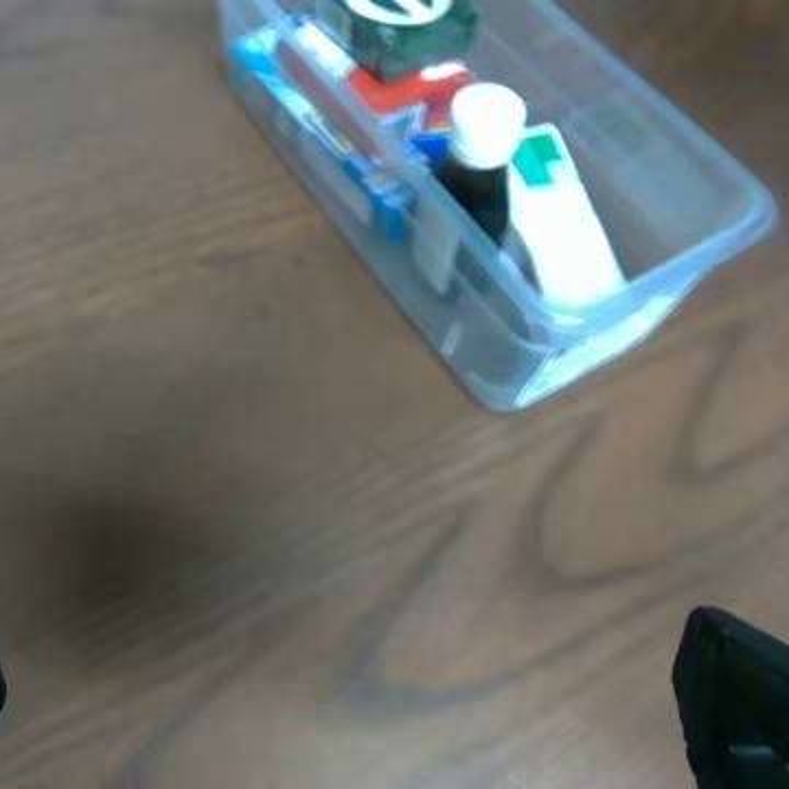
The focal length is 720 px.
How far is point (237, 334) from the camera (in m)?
0.37
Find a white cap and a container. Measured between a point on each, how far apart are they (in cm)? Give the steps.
White cap: at (487, 106), depth ≈ 29.3 cm
Container: at (682, 207), depth ≈ 33.7 cm
Gap in the image plane ≈ 10.8 cm
Depth gap = 33.7 − 29.3 = 4.4 cm
Total distance = √(gap in the image plane² + depth gap²) = √(10.8² + 4.4²) = 11.7 cm
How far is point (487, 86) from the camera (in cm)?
29.6
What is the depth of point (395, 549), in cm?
31.8
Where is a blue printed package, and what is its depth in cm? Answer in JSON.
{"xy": [375, 196], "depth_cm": 37.7}
